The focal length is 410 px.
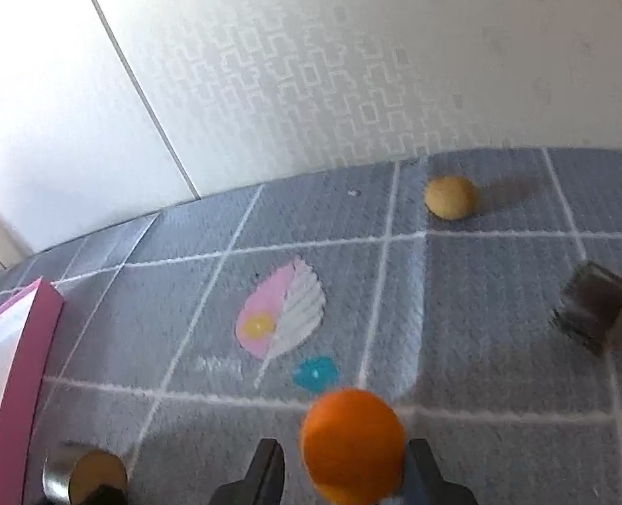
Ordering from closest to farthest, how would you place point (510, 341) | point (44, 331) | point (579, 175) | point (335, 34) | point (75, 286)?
1. point (510, 341)
2. point (579, 175)
3. point (335, 34)
4. point (44, 331)
5. point (75, 286)

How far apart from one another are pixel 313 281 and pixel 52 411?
7.56 inches

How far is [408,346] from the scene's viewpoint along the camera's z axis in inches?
6.60

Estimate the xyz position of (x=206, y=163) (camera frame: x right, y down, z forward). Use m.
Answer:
(-0.089, -0.079, 0.338)

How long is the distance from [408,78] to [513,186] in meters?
0.100

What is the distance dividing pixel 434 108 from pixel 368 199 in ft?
0.275

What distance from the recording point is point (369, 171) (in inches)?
11.35

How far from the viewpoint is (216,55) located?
27.1 cm

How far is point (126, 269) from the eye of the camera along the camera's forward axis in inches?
12.06

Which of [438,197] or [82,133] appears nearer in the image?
[438,197]

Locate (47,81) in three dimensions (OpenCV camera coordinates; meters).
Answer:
(-0.239, -0.172, 0.294)

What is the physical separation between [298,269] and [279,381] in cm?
7.3

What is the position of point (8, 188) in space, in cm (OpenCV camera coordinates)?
(-36.2, -10.0, 39.0)

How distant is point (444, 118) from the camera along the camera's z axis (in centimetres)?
26.9

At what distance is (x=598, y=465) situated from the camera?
0.330 ft

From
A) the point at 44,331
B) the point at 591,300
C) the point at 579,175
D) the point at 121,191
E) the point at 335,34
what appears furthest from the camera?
the point at 121,191

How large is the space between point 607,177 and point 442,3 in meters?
0.153

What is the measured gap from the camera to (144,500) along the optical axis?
14.9 cm

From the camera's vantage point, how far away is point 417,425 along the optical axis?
13.8 centimetres

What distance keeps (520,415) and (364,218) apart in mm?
152

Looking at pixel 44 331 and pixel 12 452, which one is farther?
pixel 44 331

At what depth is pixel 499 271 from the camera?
183mm

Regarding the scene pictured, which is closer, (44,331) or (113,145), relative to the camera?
(44,331)
